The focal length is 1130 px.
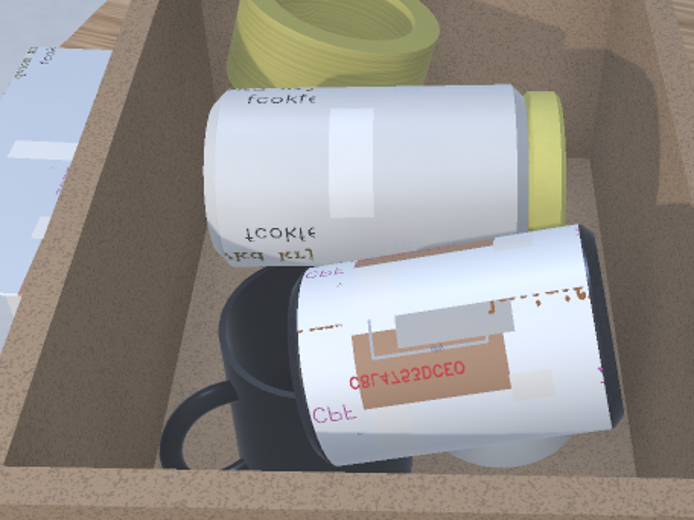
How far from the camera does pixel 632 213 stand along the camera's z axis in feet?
1.83

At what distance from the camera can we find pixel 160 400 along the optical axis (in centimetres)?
56.8

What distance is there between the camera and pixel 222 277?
25.45 inches

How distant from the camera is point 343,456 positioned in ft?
1.32

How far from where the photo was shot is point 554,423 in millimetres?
385

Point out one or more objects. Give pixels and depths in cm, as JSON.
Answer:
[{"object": "can", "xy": [454, 347], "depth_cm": 37.7}, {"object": "jar", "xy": [378, 171], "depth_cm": 45.4}]

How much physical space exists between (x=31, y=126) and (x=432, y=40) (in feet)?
0.78

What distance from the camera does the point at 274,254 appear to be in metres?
0.48

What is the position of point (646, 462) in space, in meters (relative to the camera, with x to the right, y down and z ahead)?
(0.138, 0.094, 0.519)

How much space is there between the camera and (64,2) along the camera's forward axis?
2.40 metres

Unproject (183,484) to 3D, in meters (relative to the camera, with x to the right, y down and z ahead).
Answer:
(-0.050, 0.068, 0.351)

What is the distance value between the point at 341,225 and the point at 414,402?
104mm

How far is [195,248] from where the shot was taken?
645mm
